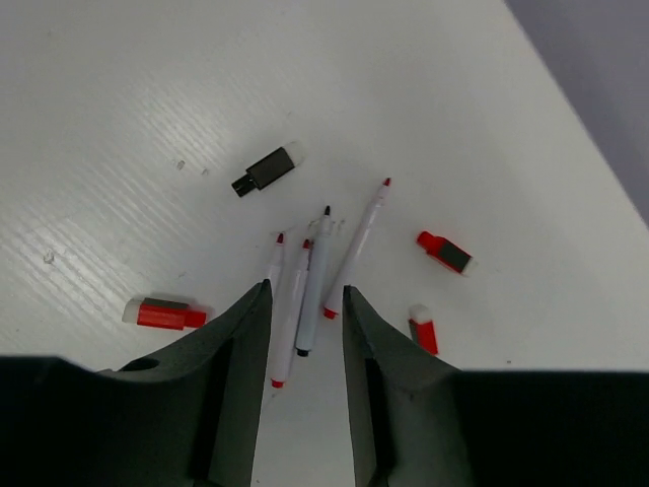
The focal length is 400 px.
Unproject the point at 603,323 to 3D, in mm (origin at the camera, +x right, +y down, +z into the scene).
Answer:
(207, 57, 289)

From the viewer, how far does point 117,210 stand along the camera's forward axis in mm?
203

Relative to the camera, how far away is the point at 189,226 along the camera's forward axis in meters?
0.213

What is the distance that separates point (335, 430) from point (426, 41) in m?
0.242

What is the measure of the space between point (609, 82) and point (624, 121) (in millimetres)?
28

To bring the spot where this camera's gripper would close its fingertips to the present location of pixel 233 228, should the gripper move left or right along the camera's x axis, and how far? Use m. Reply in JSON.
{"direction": "left", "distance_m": 0.043}

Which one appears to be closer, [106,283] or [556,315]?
[106,283]

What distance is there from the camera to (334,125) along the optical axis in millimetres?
222

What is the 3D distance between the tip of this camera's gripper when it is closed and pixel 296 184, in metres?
0.090

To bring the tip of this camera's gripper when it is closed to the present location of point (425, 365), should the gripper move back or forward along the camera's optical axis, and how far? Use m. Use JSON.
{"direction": "back", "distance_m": 0.072}

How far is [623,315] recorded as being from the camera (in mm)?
292

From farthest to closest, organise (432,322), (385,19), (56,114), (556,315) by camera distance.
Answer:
(556,315)
(432,322)
(385,19)
(56,114)

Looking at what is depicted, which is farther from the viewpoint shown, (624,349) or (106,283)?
(624,349)

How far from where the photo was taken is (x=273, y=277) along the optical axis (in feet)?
0.742

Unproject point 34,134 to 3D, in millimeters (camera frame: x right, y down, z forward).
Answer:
(-139, -54, 190)

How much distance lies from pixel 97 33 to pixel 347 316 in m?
0.181

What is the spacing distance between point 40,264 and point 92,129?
0.073 m

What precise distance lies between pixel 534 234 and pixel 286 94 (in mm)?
184

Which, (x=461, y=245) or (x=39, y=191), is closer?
(x=39, y=191)

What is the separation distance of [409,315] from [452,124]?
0.393 ft

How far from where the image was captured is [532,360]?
28.0 cm

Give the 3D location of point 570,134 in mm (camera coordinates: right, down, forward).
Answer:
(162, -73, 258)

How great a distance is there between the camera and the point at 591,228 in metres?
0.273

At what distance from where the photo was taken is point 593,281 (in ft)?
0.922

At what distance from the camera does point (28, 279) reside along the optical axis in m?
0.199

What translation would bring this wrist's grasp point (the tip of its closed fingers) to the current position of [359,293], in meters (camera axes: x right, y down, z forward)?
(0.018, -0.002, -0.017)

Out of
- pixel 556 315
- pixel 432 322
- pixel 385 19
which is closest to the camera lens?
pixel 385 19
